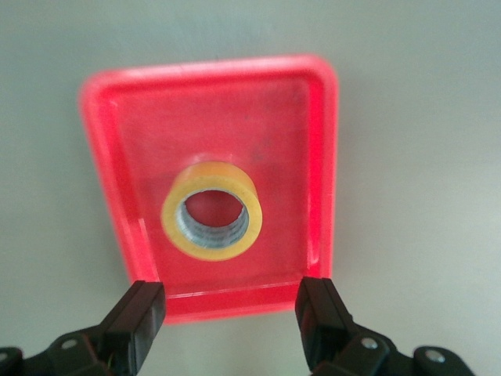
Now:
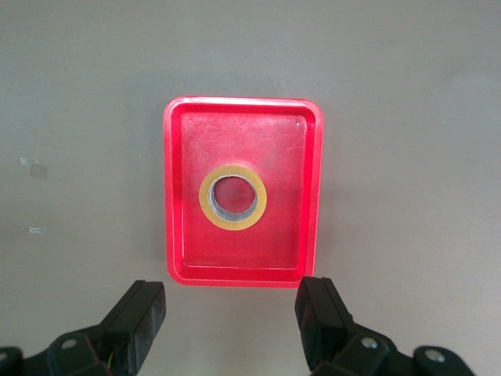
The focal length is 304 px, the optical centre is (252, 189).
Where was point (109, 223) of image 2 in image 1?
[46, 263]
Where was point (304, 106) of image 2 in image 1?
[305, 67]
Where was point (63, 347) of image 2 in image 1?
on the gripper
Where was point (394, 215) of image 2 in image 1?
[432, 202]
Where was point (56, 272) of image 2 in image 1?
out of view
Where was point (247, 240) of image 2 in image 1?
[240, 258]
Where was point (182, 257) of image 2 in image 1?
hidden
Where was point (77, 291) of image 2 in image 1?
[29, 344]
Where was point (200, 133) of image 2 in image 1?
[147, 124]
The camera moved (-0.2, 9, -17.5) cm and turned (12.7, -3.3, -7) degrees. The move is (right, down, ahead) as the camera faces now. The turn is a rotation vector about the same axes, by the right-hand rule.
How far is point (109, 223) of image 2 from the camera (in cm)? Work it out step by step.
Same point in image 1: (46, 263)
Lens distortion: small
Without the rotation = (46, 263) rotated by (-12.7, 3.3, 7) degrees = (45, 308)
Shift in y = 308 - 223 = 85 px
Pixels from centre = 308 - 189 = 119 px
Depth = (focal length * move down - pixels from centre * move ahead) / shift = (304 * 9 - 119 * (-17.5)) / 85 = (2736 - (-2082.5)) / 85 = 4818.5 / 85 = 56.7 cm
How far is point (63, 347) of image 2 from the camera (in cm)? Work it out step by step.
Same point in image 1: it moves with the camera, so can't triangulate
Depth ≈ 10.5 cm
